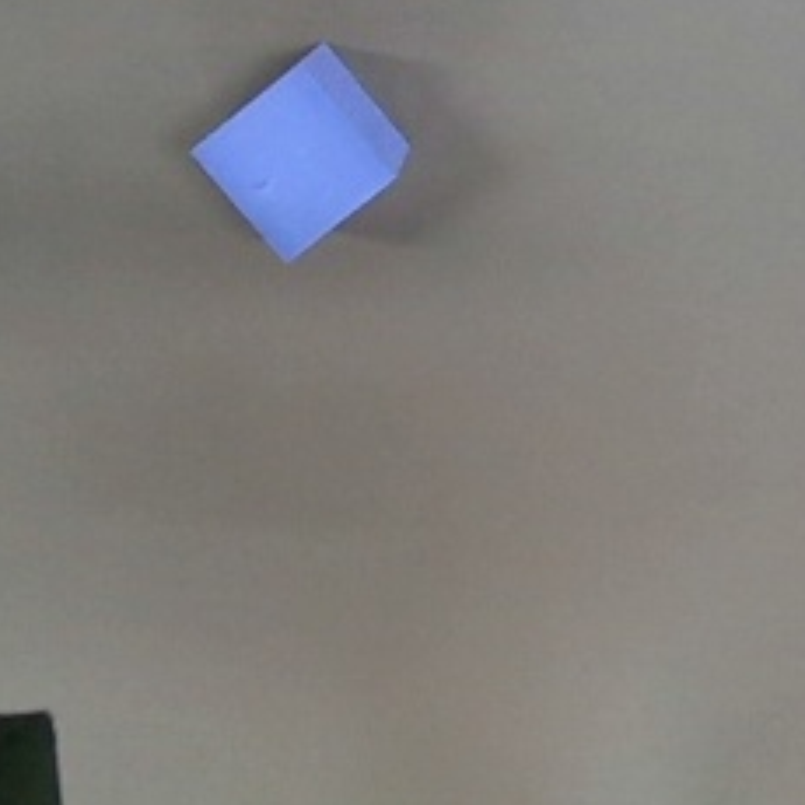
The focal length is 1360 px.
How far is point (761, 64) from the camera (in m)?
0.592
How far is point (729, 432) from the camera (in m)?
0.643
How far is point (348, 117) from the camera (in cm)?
54.7
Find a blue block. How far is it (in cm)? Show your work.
Pixel: (313, 145)
Opposite edges: (259, 98), (352, 212)
Span in pixels = √((352 − 259)² + (212 − 98)²) = 147 px
Physical span ≈ 5.9 cm
Distance from the camera = focal length × physical span ÷ span in pixels = 1360 × 5.9 ÷ 147 = 54.6 cm
